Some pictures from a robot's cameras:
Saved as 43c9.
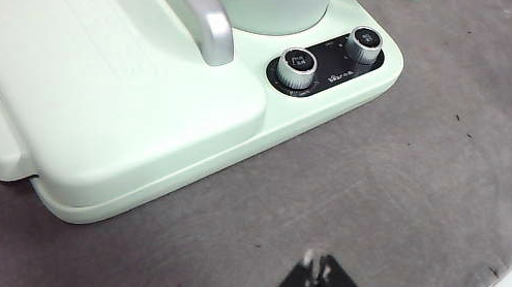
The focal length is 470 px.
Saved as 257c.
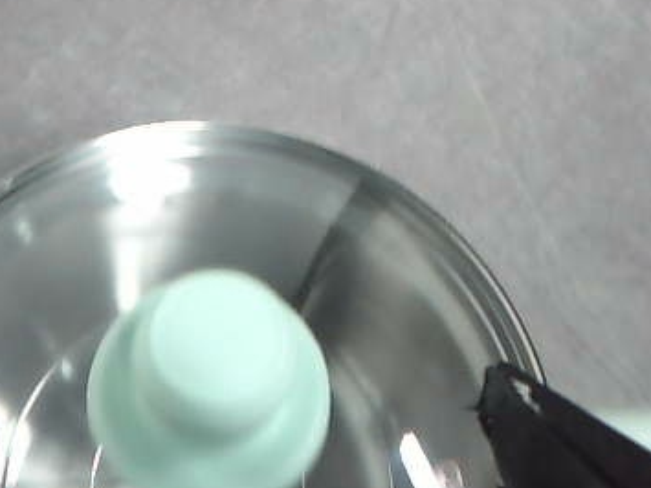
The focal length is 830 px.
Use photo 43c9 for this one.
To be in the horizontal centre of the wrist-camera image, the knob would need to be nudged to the left.
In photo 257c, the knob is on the left.
